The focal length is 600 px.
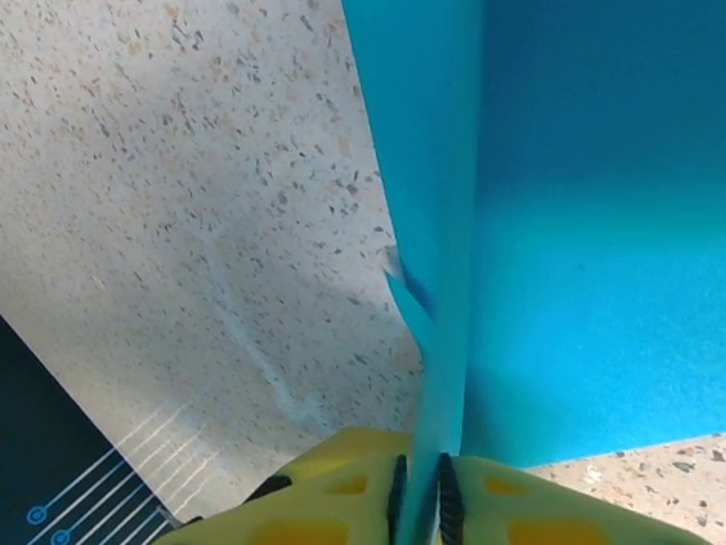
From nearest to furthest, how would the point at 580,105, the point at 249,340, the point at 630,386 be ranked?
1. the point at 580,105
2. the point at 630,386
3. the point at 249,340

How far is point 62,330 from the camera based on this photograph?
46.2 cm

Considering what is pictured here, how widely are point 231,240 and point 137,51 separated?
63mm

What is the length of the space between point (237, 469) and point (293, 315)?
213 mm

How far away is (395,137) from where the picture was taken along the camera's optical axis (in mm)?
121

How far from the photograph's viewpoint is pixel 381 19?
10.6 cm

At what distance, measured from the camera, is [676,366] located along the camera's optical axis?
0.109 meters

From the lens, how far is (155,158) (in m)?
0.201

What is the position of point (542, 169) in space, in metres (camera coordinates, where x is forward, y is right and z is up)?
(0.101, 0.031, 0.018)

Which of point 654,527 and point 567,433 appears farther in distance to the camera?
point 567,433

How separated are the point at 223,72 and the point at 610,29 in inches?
3.88

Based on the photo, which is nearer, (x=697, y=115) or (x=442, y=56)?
(x=697, y=115)

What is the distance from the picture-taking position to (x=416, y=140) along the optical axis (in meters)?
0.118

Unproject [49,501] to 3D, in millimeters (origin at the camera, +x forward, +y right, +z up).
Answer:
(651, -322, -236)

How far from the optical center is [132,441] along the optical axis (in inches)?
21.96

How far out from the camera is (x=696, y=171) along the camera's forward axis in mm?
86

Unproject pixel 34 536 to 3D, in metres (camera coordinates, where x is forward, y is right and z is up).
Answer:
(0.644, -0.333, -0.269)

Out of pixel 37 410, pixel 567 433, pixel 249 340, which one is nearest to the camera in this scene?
pixel 567 433

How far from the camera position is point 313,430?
0.843 feet

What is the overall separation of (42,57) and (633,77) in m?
0.199

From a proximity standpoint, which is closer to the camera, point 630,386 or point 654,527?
point 654,527

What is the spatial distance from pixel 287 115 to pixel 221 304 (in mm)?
113

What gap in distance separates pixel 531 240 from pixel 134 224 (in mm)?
184
